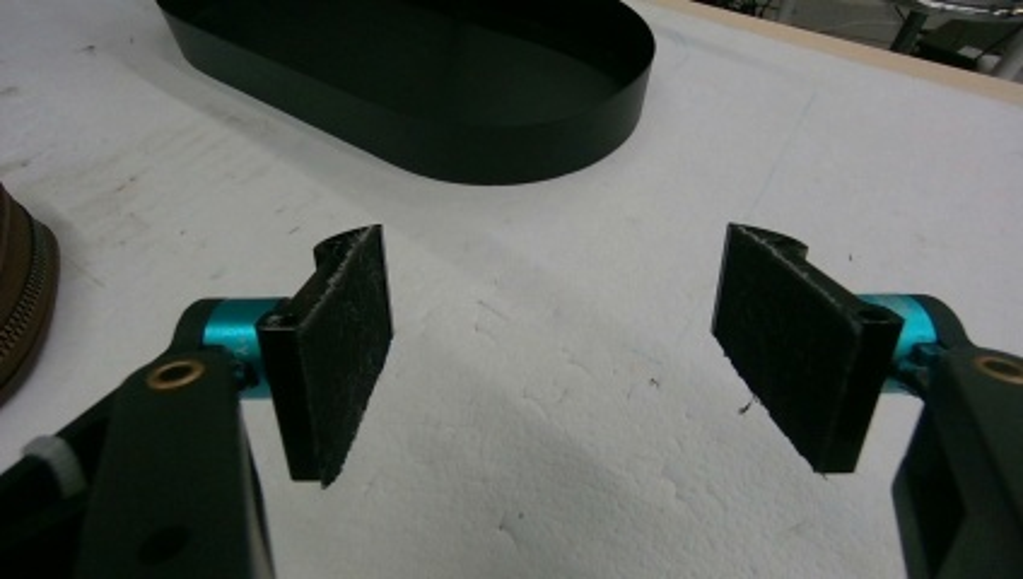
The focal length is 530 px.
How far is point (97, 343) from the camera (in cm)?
17.3
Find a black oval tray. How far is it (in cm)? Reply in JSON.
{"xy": [483, 90], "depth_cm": 27.6}
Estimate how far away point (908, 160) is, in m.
0.238
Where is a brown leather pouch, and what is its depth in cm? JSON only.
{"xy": [30, 254], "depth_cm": 17.7}
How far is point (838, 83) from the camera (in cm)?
28.2
